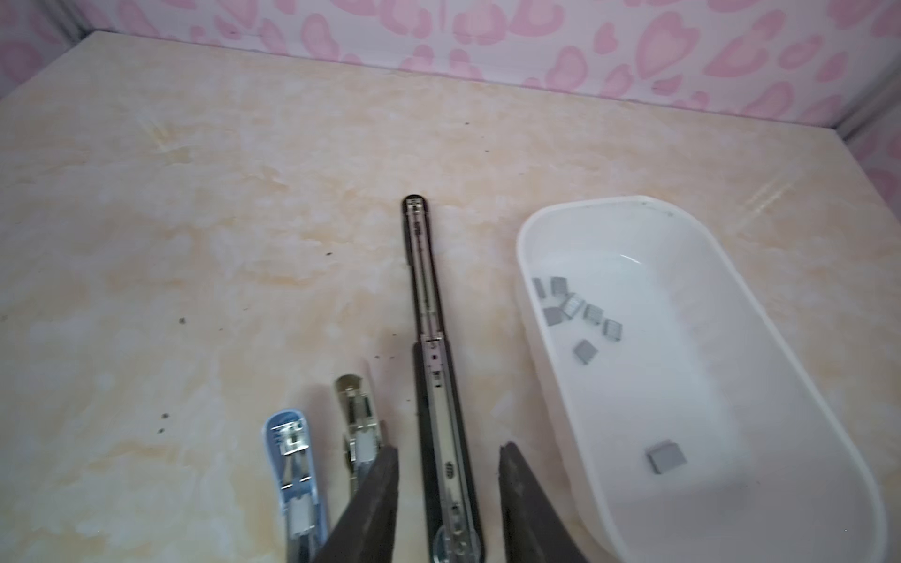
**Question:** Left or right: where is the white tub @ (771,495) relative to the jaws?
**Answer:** Hmm, right.

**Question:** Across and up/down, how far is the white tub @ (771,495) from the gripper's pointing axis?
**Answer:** You'd move 22.5 cm right and 13.3 cm down.

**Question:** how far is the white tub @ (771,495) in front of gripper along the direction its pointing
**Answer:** The white tub @ (771,495) is 6.8 cm ahead.

